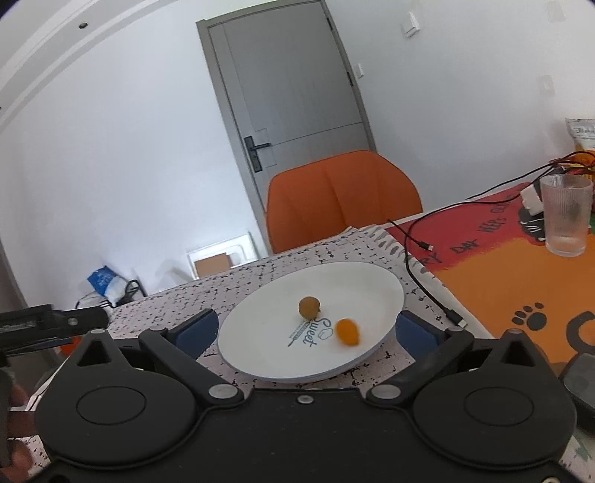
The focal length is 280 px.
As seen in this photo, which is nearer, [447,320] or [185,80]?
[447,320]

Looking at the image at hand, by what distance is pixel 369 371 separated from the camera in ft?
0.74

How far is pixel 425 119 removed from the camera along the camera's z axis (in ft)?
3.39

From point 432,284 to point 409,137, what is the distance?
115.4 cm

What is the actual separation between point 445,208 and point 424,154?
2.395 feet

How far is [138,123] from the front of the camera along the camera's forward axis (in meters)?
1.50

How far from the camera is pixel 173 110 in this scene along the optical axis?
1.51 m

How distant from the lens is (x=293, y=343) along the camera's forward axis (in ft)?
0.96

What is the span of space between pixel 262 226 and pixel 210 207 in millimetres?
367

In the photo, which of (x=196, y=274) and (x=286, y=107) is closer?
(x=286, y=107)

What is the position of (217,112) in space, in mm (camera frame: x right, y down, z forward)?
(-556, -843, 1550)

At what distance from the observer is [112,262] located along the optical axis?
68.74 inches

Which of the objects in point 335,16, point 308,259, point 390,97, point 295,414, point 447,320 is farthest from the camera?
point 335,16

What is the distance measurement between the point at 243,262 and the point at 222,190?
494 millimetres

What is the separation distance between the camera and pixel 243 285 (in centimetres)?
47.7

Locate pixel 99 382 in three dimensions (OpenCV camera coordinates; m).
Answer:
(-0.051, 0.034, 0.048)

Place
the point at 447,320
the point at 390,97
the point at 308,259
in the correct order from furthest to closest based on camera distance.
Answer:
the point at 390,97 → the point at 308,259 → the point at 447,320

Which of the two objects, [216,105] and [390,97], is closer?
[390,97]

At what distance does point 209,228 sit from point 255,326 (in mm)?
1565

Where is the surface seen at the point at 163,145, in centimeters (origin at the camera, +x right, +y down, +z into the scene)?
(-93.7, -65.9, 156.8)

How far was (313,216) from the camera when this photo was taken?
0.82 meters

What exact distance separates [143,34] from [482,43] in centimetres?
206.0

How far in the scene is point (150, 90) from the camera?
1438 mm
